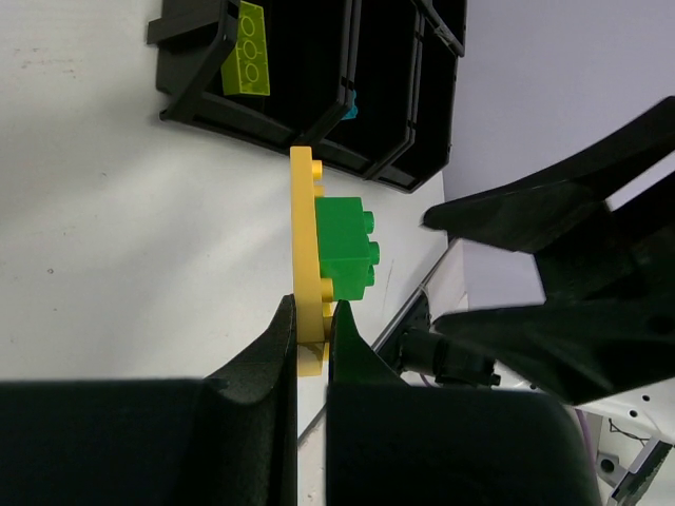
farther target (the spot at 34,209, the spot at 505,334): The spot at 34,209
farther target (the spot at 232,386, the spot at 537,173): The spot at 537,173
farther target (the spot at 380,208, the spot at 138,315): The spot at 380,208
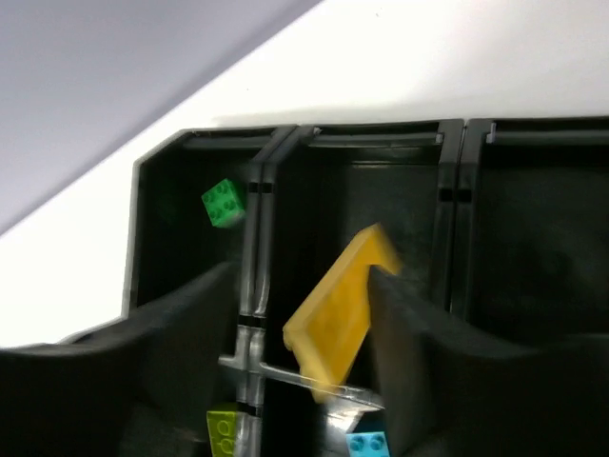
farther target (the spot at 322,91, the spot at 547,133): The spot at 322,91
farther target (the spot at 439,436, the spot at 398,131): The spot at 398,131
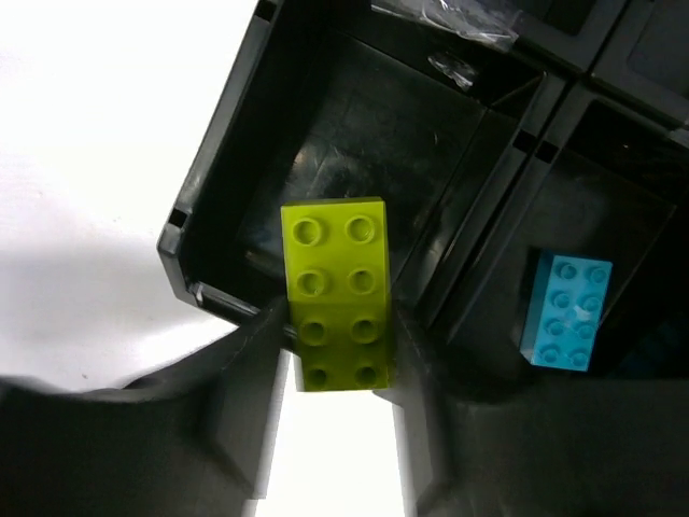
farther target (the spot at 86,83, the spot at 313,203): The spot at 86,83
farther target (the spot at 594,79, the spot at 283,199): The spot at 283,199
